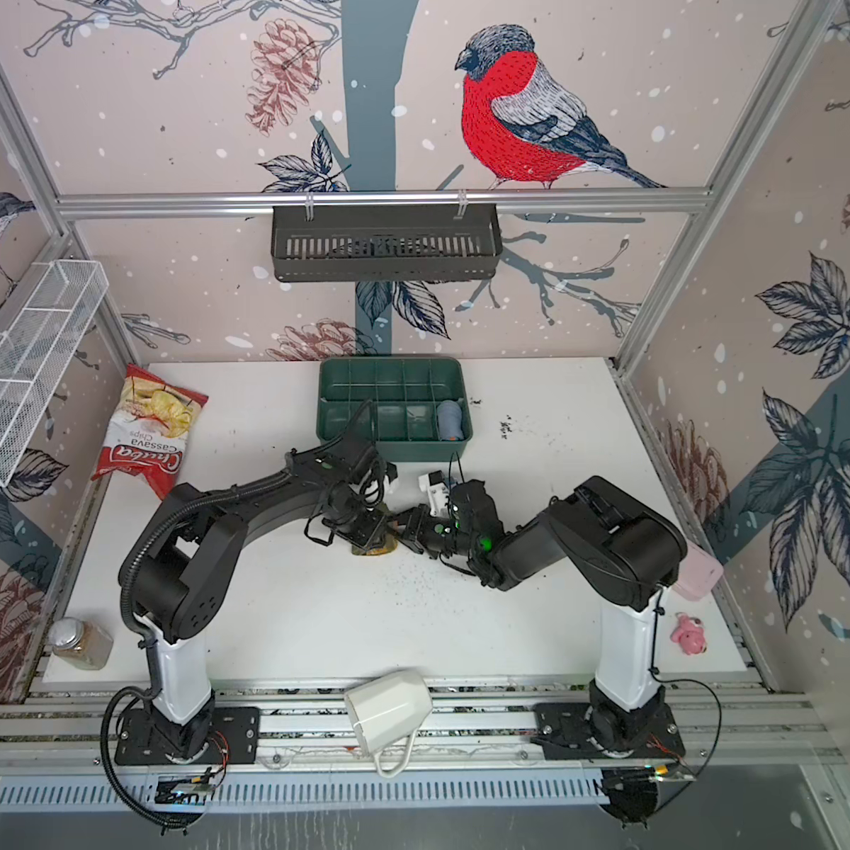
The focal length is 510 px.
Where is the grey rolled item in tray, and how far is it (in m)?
(449, 415), 1.040 m
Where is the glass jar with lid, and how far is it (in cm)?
(86, 646), 76.2 cm
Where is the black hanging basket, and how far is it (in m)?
(309, 246), 0.947 m
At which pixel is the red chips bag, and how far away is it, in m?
(154, 416), 1.053 m
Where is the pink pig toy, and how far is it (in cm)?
(688, 632), 81.9 cm
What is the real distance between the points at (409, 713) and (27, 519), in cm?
70.1
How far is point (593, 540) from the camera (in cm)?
54.0
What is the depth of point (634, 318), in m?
1.172
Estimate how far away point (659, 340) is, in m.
1.156
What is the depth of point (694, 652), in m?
0.804
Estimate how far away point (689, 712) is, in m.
0.771
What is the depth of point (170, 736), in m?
0.638
